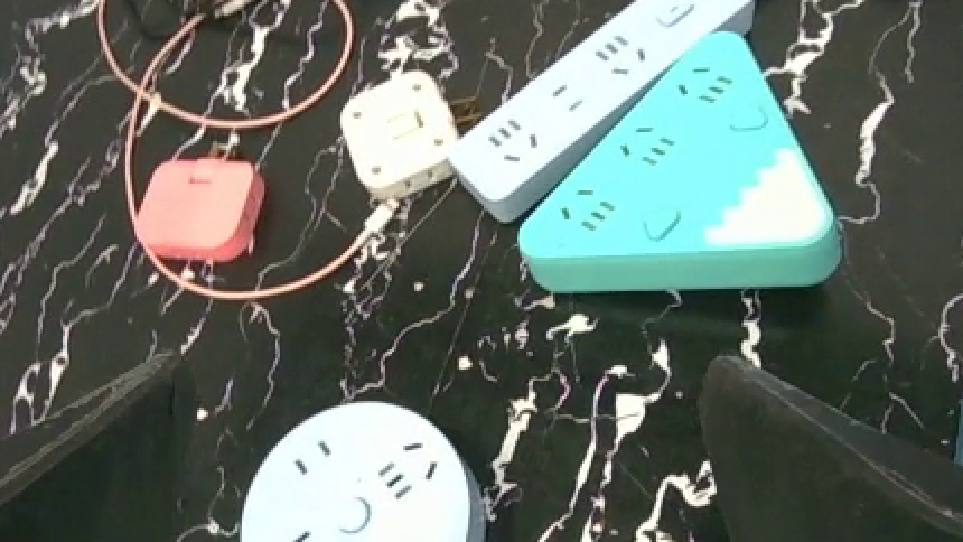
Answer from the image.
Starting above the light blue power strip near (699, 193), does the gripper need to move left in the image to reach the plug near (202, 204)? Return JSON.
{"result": "yes"}
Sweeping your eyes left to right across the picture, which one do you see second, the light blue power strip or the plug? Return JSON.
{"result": "the light blue power strip"}
